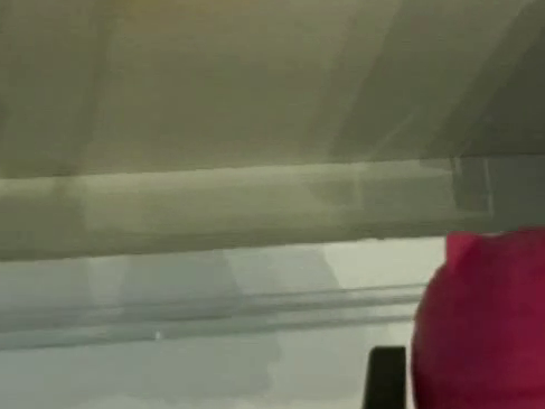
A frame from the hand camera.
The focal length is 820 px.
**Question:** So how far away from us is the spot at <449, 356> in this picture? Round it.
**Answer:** Around 14 centimetres.

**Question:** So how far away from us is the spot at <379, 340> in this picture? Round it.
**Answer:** Around 30 centimetres.

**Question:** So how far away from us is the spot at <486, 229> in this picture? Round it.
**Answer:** Around 80 centimetres.

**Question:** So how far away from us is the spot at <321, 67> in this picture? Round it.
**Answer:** Around 70 centimetres.

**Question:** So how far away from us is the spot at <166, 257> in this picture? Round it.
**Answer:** Around 34 centimetres.

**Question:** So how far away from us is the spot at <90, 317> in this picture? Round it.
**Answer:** Around 32 centimetres.

